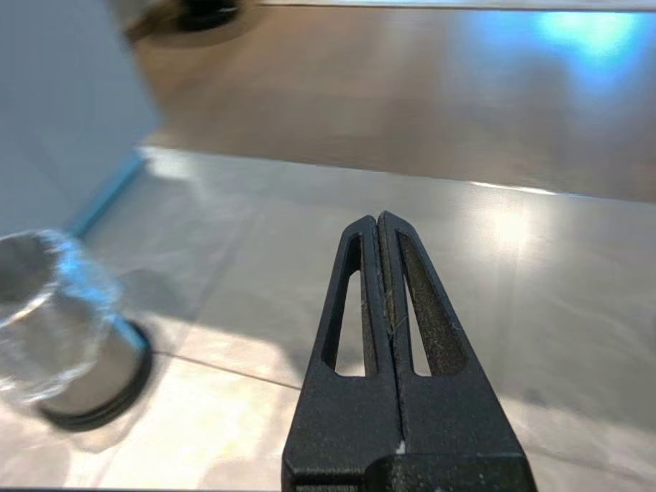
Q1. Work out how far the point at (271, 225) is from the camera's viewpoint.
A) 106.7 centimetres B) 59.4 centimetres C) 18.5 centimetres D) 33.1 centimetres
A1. A

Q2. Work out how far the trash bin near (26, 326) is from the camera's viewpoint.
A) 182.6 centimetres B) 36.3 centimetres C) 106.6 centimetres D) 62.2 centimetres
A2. D

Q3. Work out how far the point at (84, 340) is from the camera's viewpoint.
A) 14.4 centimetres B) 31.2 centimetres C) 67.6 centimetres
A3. C

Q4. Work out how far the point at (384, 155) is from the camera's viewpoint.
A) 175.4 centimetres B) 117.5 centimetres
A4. B

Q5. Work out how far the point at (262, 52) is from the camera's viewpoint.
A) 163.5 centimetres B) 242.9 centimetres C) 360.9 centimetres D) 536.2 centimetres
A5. A

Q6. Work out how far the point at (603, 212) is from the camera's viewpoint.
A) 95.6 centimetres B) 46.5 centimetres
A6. A

